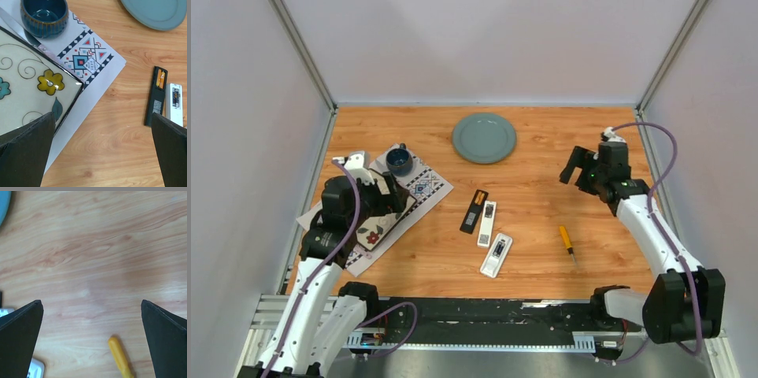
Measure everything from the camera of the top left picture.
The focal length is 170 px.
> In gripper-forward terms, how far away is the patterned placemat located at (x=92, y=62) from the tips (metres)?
0.206 m
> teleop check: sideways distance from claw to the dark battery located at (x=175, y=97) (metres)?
right: 0.172 m
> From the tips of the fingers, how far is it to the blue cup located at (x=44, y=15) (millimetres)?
281 mm
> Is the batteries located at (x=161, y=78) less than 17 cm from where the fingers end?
no
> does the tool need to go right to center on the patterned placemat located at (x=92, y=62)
no
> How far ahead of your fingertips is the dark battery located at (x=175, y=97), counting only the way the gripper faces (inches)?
6.6 in
